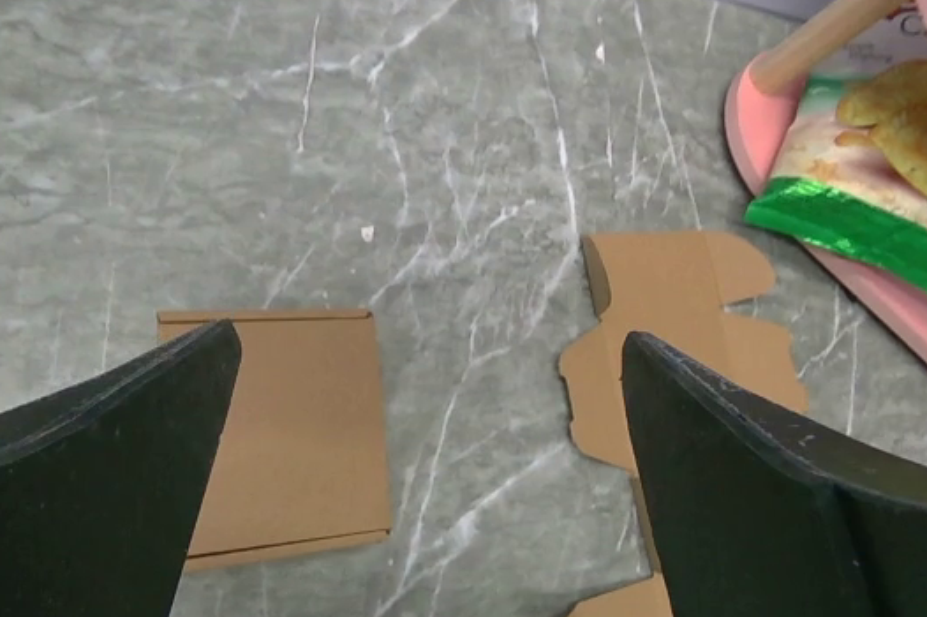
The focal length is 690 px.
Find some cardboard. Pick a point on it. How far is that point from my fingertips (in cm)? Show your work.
Where the fingertips would meet: at (426, 342), depth ≈ 14.9 cm
Cardboard: at (298, 485), depth ≈ 31.1 cm
Forward = object depth − fingertip depth = 31.1 − 14.9 = 16.2 cm
Right of the fingertips ≈ -6.4 cm
Down from the fingertips ≈ 8.4 cm
Straight-line distance = √(forward² + right² + down²) = √(16.2² + (-6.4)² + 8.4²) = 19.3 cm
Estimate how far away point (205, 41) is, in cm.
43.3
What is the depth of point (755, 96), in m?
0.548
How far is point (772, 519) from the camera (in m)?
0.079
